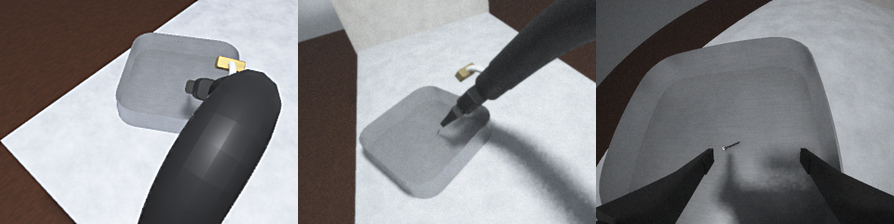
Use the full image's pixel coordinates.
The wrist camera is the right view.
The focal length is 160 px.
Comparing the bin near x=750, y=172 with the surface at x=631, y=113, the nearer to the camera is the bin near x=750, y=172.
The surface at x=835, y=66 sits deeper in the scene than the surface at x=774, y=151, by 6.4 cm.
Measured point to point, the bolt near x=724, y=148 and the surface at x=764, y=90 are 11.9 cm apart.
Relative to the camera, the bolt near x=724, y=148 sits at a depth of 21.4 cm.
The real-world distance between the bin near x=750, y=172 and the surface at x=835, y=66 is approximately 24.9 cm.
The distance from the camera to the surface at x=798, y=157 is 18.9 cm.
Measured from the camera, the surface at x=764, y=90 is 26.7 cm away.
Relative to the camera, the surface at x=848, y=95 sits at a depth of 22.5 cm.
